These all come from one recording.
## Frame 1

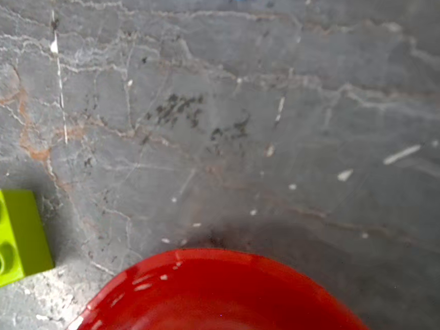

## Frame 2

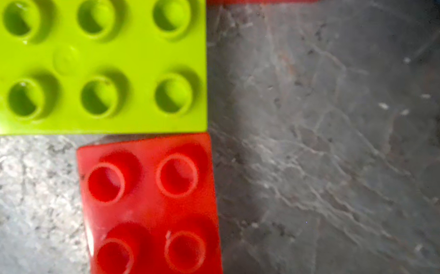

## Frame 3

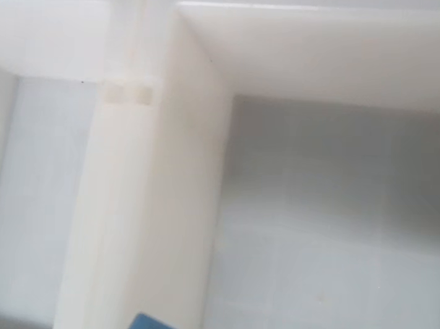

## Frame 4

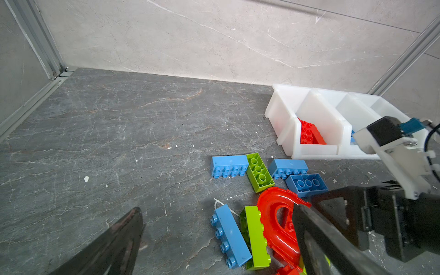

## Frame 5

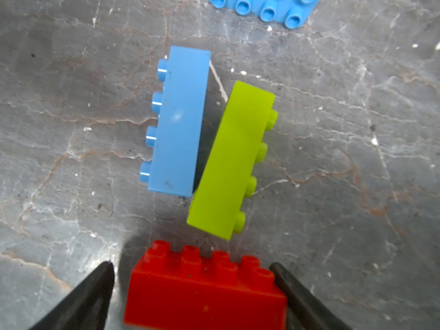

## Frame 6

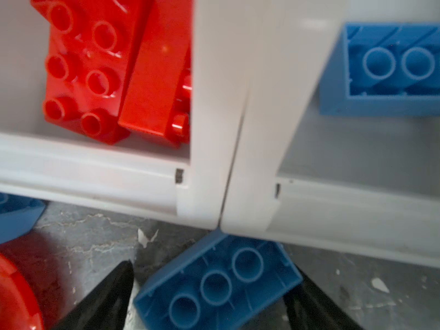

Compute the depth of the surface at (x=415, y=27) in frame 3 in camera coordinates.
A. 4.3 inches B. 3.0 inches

A. 4.3 inches

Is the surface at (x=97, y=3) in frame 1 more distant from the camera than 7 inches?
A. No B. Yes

A. No

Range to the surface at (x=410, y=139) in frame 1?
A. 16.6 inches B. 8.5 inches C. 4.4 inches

C. 4.4 inches

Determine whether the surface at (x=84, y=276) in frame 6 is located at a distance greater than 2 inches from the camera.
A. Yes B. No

A. Yes

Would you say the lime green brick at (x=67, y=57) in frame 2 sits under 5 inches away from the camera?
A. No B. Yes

B. Yes

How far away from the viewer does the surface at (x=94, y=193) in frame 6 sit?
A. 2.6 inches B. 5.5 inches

A. 2.6 inches

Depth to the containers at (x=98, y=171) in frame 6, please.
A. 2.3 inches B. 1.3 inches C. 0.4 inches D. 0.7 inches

A. 2.3 inches

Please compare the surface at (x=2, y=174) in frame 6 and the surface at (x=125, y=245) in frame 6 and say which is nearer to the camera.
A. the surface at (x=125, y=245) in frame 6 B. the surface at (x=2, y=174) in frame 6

B. the surface at (x=2, y=174) in frame 6

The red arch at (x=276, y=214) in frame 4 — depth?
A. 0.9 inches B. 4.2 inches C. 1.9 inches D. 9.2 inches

D. 9.2 inches

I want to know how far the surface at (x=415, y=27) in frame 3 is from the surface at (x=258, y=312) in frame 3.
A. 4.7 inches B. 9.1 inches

A. 4.7 inches

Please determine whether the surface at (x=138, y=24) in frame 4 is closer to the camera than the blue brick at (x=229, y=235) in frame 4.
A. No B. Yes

A. No

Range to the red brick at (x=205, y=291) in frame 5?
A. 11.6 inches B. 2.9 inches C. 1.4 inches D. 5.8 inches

B. 2.9 inches

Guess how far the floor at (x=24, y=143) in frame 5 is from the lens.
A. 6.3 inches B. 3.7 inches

B. 3.7 inches

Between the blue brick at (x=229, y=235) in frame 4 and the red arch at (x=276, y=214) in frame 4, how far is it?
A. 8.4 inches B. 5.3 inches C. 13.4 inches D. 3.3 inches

D. 3.3 inches

